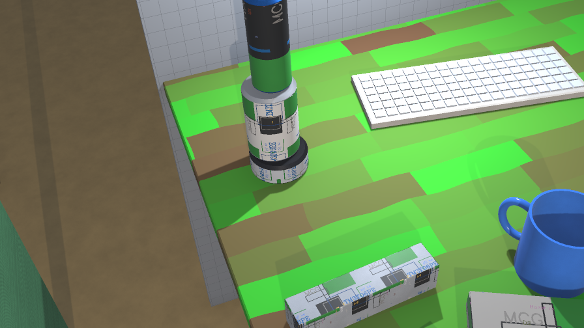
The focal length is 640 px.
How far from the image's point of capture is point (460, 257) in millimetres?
798

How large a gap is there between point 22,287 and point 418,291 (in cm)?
75.6

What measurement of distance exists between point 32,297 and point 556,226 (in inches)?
37.02

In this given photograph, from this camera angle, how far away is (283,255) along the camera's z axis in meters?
0.815

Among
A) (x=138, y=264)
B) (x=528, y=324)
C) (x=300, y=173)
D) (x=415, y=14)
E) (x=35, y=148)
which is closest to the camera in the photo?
(x=528, y=324)

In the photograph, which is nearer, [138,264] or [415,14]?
[415,14]

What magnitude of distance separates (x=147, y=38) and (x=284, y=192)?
36.4 centimetres

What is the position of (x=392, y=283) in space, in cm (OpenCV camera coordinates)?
(11.3, 13.6, 72.2)

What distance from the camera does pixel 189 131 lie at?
3.294 feet

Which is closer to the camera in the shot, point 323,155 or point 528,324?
point 528,324

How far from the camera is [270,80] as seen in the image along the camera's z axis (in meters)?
0.806

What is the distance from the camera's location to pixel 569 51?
111.0cm

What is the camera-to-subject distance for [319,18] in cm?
113.3

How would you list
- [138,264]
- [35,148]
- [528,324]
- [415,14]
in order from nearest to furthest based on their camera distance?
[528,324] → [415,14] → [138,264] → [35,148]

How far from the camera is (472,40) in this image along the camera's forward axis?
3.774ft

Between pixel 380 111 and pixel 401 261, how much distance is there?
0.315 metres

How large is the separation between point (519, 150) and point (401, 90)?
0.208 metres

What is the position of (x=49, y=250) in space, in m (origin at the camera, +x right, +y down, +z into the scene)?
(-0.657, 0.236, 1.728)

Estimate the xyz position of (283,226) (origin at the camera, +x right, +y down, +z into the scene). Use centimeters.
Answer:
(-1.1, 8.4, 85.0)

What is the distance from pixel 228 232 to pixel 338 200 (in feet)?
0.516

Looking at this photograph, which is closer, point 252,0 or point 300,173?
point 252,0

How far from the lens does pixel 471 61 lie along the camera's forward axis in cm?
107.3

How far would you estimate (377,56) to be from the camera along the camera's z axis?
112.8 centimetres
